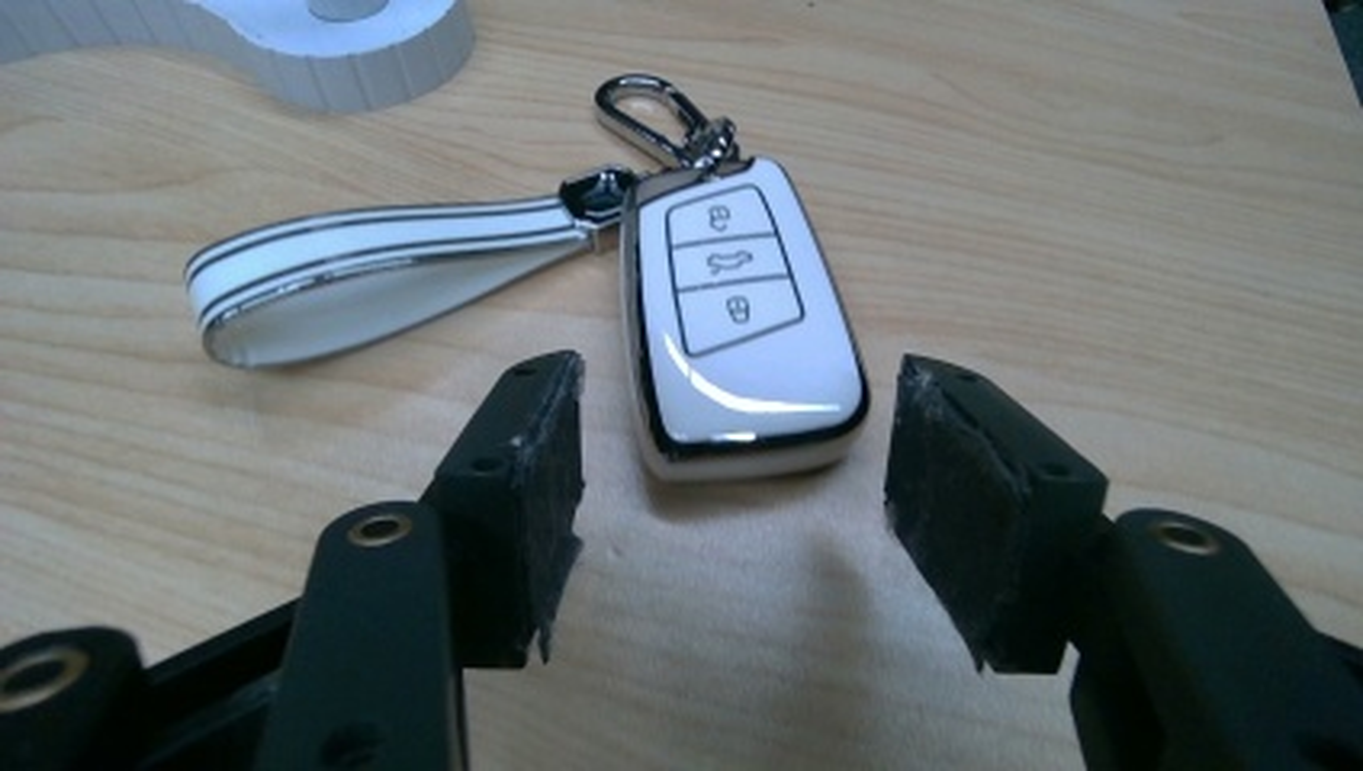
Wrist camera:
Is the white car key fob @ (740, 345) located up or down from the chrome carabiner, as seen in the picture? Down.
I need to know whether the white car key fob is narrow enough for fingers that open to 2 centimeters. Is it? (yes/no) No.
